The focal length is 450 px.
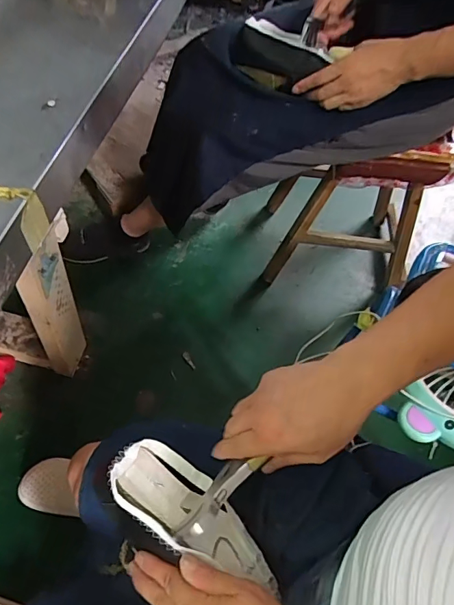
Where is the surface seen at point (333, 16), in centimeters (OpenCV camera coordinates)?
(17.9, -49.9, 87.9)

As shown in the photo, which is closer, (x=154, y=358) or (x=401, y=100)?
(x=401, y=100)

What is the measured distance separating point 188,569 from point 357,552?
0.139 m

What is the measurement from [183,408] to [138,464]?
0.661 m

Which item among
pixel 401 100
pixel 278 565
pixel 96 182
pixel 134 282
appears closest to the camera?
pixel 278 565

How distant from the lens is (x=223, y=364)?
3.702 ft

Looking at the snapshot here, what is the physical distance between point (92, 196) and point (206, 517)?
4.102 ft

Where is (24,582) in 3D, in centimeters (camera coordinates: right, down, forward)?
(-40.4, 56.1, 80.0)

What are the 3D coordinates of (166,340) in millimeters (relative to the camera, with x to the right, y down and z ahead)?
(-164, 104, 1142)

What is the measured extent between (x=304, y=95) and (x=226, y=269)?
22.45 inches

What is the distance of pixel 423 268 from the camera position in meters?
0.748

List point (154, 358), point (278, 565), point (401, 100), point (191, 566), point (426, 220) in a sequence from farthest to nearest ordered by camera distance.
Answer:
point (426, 220) → point (154, 358) → point (401, 100) → point (278, 565) → point (191, 566)

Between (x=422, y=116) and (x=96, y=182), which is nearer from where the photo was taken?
(x=422, y=116)

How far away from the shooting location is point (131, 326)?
3.736 ft

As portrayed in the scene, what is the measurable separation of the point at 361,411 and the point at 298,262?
102.1cm

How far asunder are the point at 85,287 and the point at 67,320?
265 millimetres

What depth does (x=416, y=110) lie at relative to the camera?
2.909 ft

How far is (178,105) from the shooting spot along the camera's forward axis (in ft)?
2.891

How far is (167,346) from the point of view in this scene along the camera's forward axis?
1.132 metres

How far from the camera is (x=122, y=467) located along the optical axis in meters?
0.392

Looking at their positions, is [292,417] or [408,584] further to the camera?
[292,417]

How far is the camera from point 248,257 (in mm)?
1371

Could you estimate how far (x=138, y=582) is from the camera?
1.242 feet
